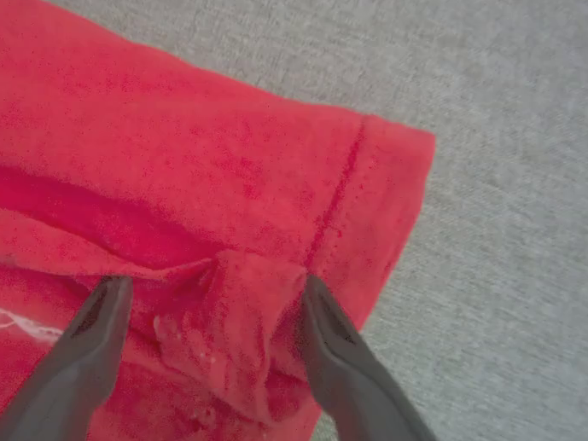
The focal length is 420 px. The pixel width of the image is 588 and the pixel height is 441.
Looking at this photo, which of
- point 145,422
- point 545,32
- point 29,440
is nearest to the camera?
point 29,440

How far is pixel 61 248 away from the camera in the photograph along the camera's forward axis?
0.338ft

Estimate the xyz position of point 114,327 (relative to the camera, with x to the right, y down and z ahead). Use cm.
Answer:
(-3.9, 2.4, 8.5)

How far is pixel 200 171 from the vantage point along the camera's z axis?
0.114m

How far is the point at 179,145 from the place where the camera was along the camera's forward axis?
114 mm

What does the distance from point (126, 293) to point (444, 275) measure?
89 mm

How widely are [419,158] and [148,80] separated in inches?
3.11

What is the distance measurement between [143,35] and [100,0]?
0.018 m

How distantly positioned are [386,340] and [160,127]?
0.087m

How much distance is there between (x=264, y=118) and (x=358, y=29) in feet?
0.145

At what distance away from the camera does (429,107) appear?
0.457ft

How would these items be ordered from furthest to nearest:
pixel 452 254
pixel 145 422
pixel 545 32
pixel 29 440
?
pixel 545 32 > pixel 452 254 > pixel 145 422 > pixel 29 440

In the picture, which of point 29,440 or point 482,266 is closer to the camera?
point 29,440

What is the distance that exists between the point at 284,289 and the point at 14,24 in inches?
4.34

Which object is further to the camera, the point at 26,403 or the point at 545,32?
the point at 545,32

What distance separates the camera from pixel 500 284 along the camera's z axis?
0.134 metres

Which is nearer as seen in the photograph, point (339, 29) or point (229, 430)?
point (229, 430)

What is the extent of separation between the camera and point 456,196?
13.6 centimetres

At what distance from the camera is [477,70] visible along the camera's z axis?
14.6 cm

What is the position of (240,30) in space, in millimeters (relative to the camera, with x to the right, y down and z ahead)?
(-16, -58, 129)

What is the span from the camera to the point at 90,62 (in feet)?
0.371

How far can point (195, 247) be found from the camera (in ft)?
0.370

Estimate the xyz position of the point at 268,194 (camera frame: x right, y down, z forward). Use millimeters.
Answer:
(-7, -7, 118)
